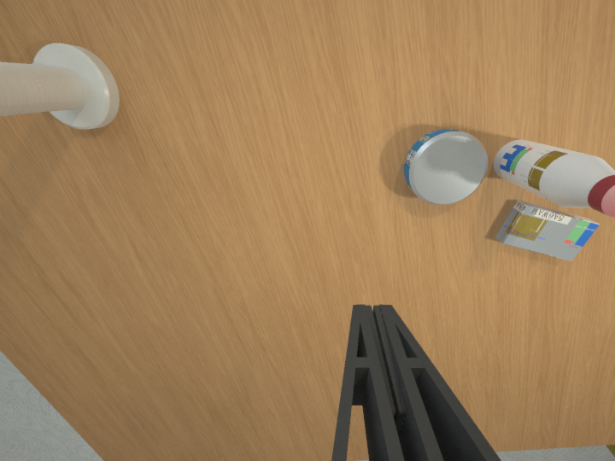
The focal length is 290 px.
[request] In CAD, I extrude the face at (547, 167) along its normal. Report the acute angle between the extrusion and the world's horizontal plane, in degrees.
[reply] 0
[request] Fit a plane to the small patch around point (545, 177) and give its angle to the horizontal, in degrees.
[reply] 90
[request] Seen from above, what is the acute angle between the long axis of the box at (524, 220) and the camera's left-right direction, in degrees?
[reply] 14
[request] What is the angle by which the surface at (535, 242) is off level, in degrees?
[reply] 0
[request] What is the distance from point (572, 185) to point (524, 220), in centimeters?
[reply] 13
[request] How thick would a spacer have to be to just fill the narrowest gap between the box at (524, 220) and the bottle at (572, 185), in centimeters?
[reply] 3
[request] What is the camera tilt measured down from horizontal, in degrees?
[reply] 65
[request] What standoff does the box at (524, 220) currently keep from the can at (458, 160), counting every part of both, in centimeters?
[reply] 7
